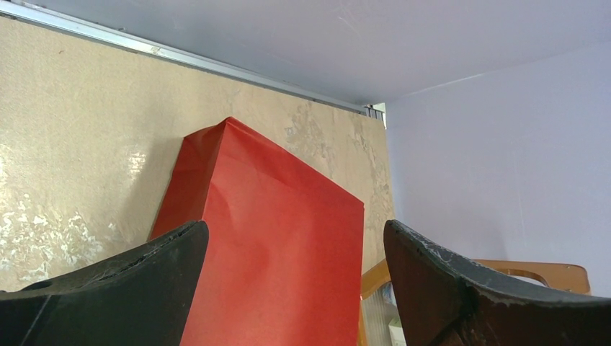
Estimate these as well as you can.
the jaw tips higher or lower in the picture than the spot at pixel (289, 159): lower
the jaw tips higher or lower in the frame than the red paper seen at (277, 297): higher
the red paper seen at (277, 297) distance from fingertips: 16 centimetres
